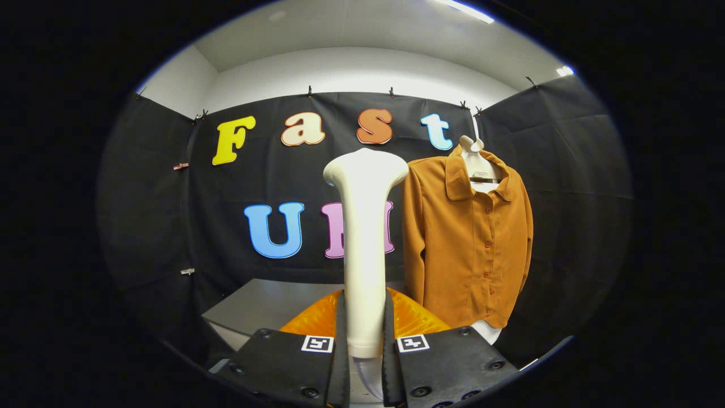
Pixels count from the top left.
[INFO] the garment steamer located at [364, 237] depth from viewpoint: 13.1 centimetres
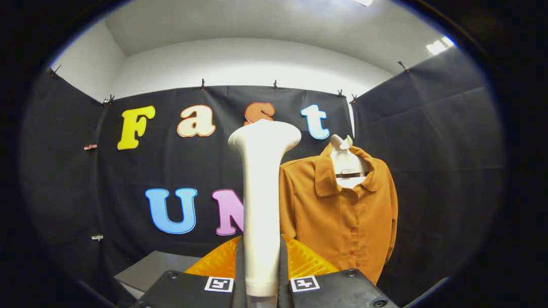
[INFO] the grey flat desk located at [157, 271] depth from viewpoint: 30.3 centimetres
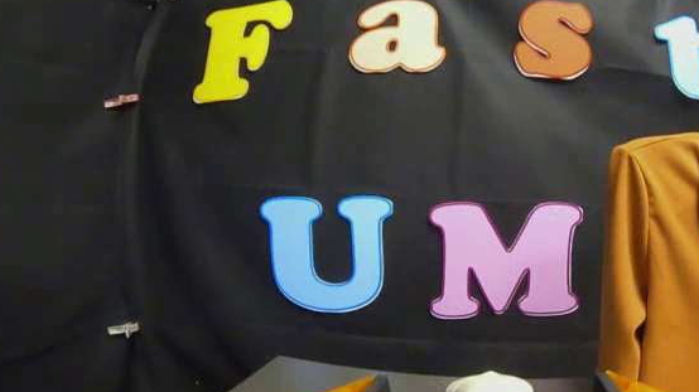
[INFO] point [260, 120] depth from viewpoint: 104.7 centimetres
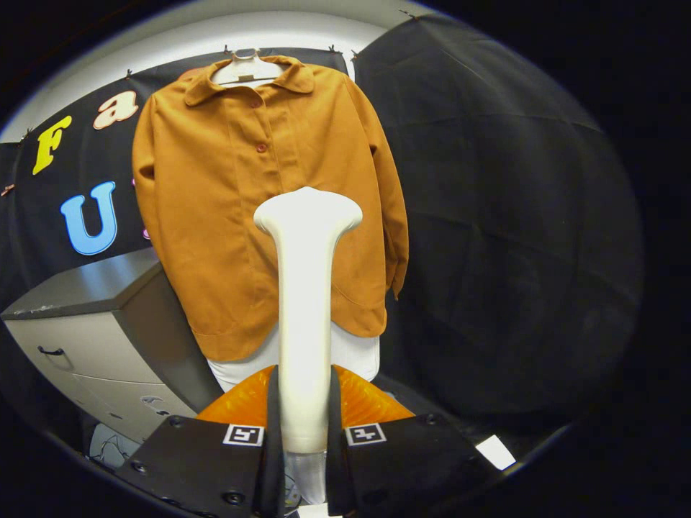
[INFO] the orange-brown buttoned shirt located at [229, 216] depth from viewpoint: 32.6 centimetres
